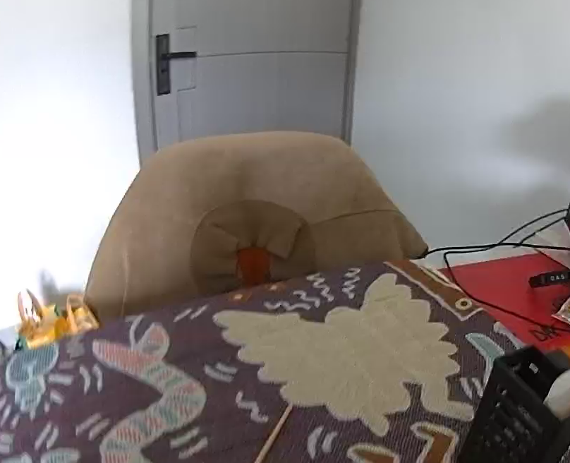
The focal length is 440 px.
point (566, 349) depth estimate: 46.2 centimetres
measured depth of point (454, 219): 128.9 centimetres
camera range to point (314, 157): 74.8 centimetres
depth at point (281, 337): 49.3 centimetres
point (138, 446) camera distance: 35.3 centimetres
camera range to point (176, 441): 36.0 centimetres
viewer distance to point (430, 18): 125.2 centimetres
